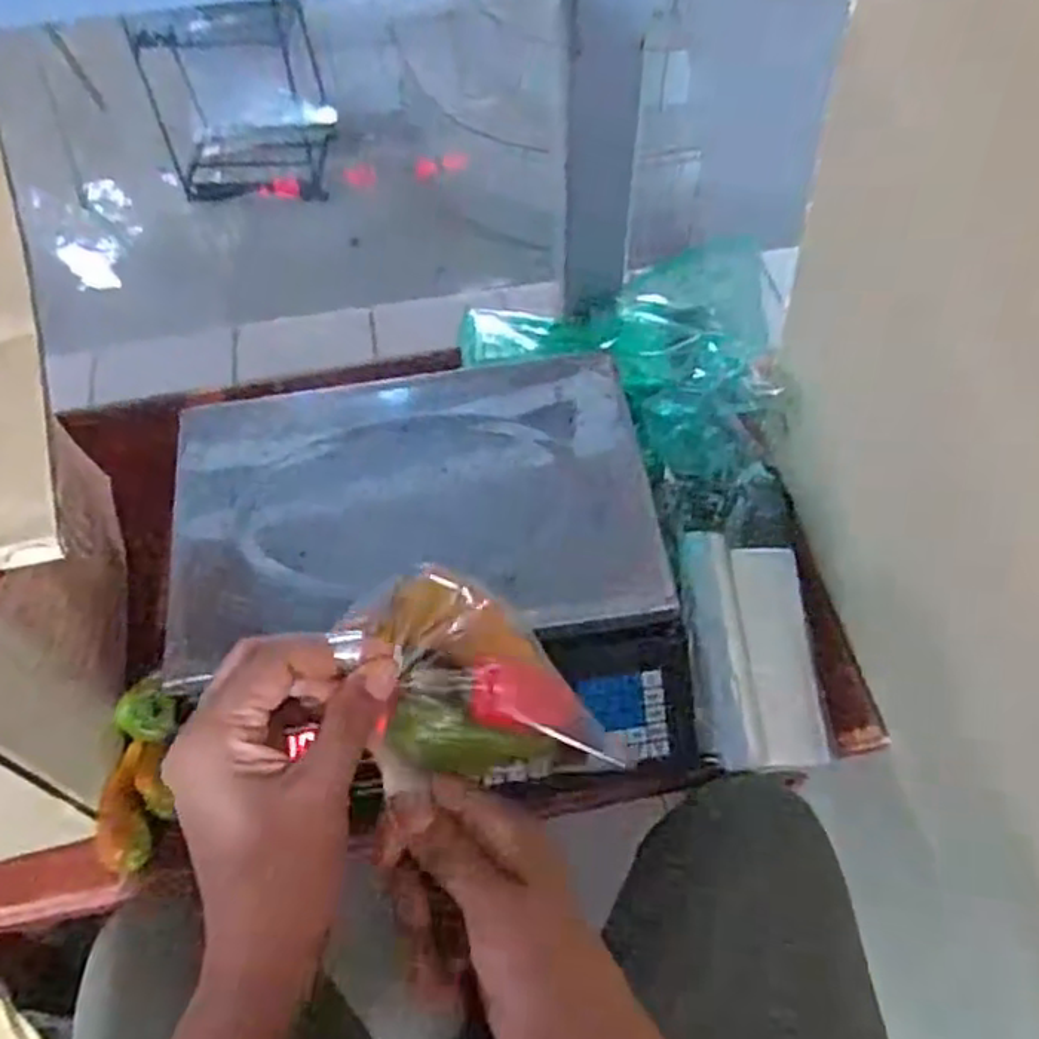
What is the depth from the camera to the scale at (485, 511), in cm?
61.2
